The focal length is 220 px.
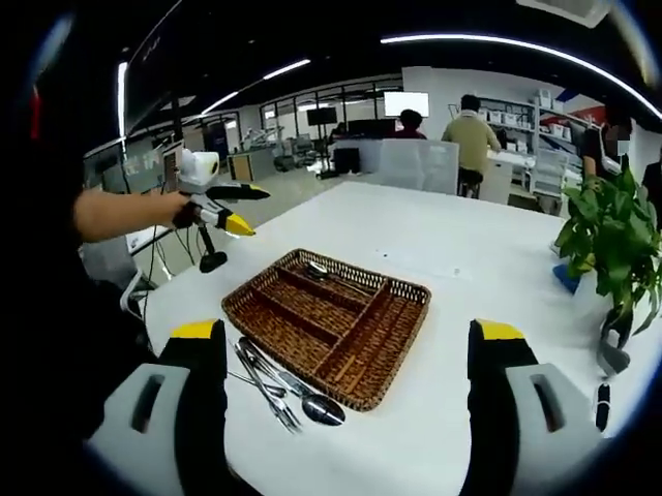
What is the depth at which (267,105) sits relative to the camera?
537.1cm

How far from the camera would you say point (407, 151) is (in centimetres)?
112.5

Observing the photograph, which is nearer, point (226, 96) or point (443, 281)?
point (443, 281)

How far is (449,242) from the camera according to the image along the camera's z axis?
61.8 centimetres

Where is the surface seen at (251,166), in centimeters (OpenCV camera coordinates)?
(-211.5, -149.6, 466.8)

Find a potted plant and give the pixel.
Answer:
[610, 243]

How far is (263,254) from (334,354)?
420 mm

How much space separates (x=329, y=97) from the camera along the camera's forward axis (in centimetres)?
504.5

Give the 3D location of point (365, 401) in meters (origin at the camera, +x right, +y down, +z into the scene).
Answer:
(0.030, 0.221, 0.217)

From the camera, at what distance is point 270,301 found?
414mm

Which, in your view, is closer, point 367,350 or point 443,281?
point 367,350

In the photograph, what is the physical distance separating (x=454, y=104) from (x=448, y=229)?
4.495 metres

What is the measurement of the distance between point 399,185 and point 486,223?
585mm

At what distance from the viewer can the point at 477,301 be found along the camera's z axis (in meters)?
0.404

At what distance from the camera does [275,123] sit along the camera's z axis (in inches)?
212.11

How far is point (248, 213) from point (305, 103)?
151.72 inches

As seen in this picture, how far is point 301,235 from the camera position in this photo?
0.728m

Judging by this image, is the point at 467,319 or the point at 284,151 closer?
the point at 467,319
